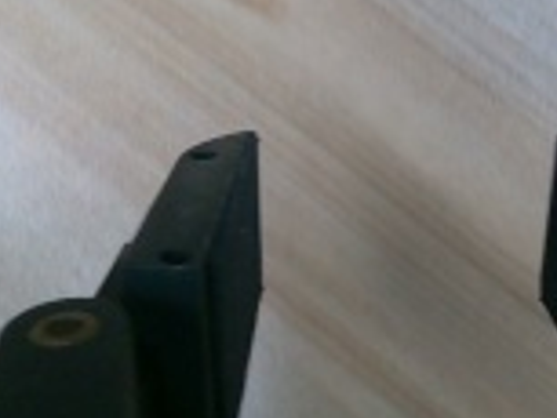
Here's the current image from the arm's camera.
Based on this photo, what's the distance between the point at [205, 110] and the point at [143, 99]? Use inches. Around 0.4 in, point to point.
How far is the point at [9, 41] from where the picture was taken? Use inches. 5.6 in.
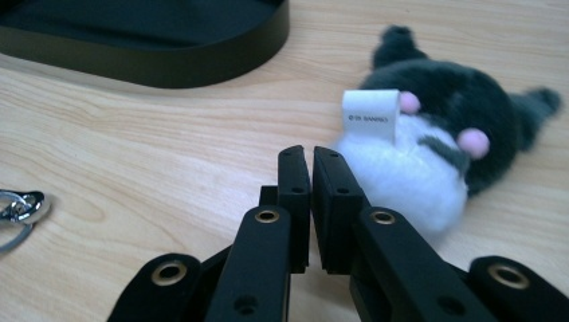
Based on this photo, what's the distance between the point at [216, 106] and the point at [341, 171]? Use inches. Around 4.9 in, point to point.
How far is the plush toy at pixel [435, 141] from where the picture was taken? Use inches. 4.6 in.
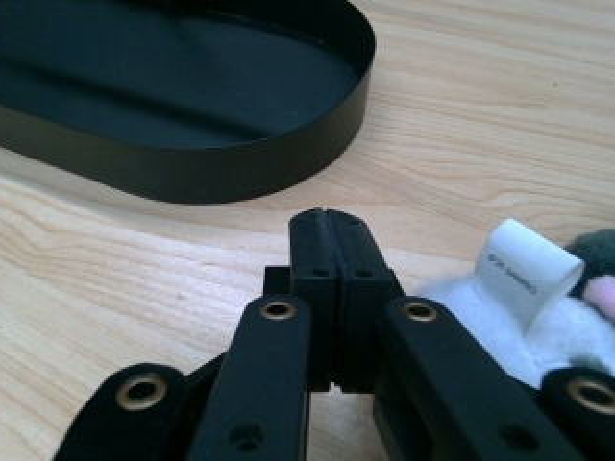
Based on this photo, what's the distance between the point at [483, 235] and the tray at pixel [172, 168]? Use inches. Around 4.7 in, point to point.
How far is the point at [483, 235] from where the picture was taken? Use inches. 6.4 in.
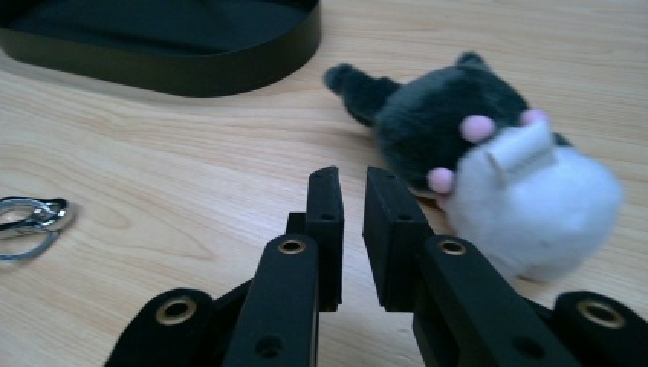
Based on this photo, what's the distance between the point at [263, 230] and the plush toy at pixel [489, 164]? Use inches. Around 3.9 in, point to point.
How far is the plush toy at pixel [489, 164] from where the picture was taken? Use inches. 4.3 in.
